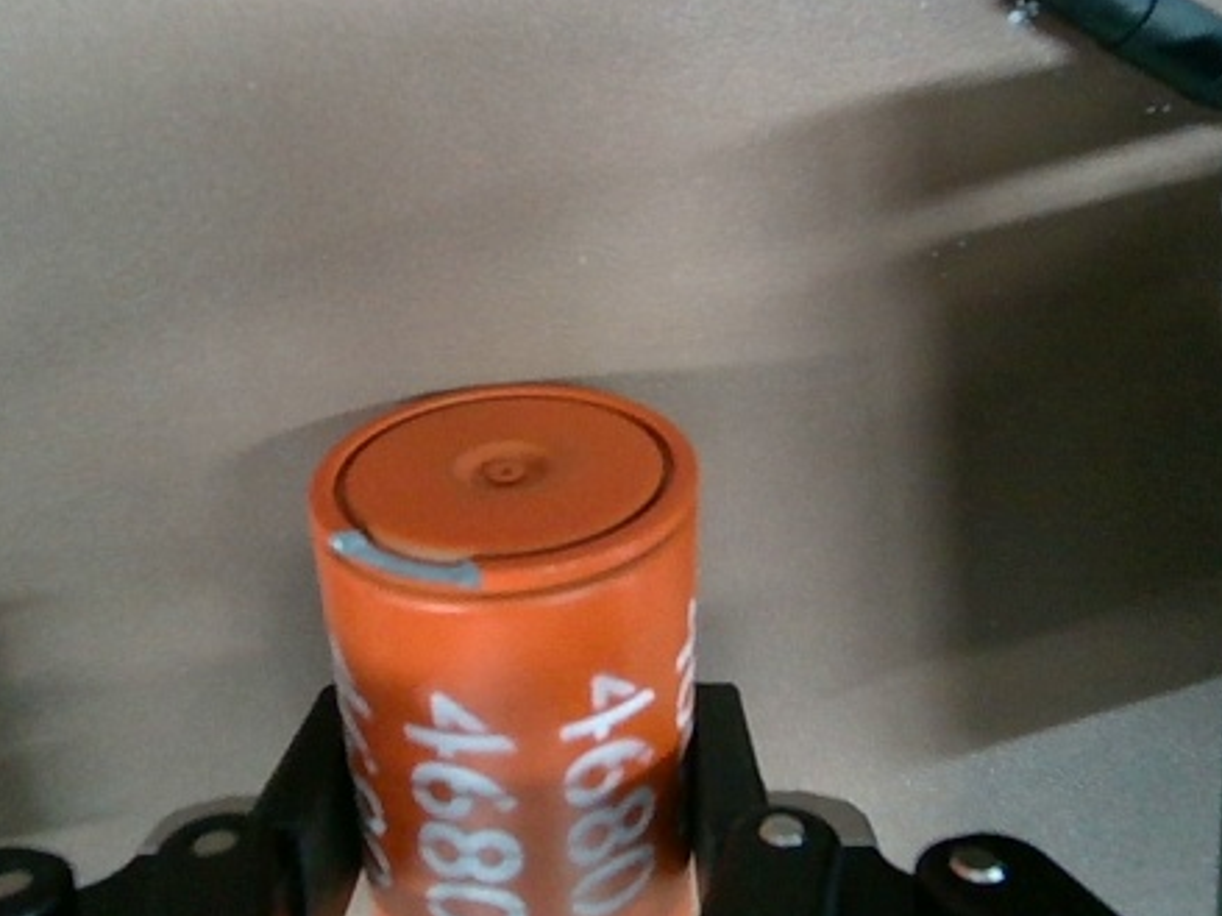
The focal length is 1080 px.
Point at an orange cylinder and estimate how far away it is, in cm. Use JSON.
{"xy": [499, 530], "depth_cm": 11.9}
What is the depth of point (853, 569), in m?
0.170
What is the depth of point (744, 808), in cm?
12.5
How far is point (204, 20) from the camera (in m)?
0.125
